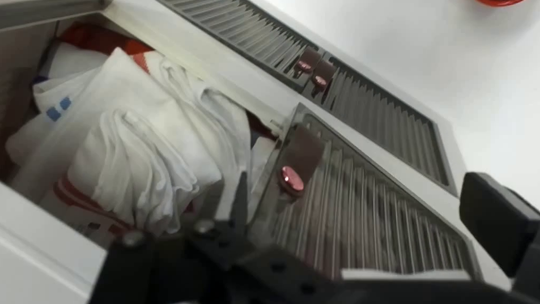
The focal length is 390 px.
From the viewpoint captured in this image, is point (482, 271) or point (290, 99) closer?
point (482, 271)

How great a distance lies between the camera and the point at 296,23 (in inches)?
23.67

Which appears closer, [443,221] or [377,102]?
[443,221]

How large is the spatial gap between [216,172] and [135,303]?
0.253 m

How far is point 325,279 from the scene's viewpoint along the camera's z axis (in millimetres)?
89

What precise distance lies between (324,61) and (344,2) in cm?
14.9

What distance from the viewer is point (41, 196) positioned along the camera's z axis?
336 mm

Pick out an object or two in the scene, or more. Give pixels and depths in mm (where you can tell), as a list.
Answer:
- white cloths (135,149): 315 mm
- handle (303,153)

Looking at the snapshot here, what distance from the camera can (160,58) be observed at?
0.341 m

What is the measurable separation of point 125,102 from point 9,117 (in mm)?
124

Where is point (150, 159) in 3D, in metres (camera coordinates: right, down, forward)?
(-0.095, 0.006, 0.311)

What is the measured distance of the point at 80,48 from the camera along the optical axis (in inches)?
14.04

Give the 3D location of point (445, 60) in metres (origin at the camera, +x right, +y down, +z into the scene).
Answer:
(0.262, -0.137, 0.574)

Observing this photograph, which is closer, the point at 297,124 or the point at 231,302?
the point at 231,302

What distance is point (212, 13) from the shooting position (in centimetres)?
46.2

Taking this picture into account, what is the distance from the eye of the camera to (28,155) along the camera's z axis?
338 mm

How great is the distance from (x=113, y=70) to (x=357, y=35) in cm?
39.2

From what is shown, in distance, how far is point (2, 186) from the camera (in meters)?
0.156
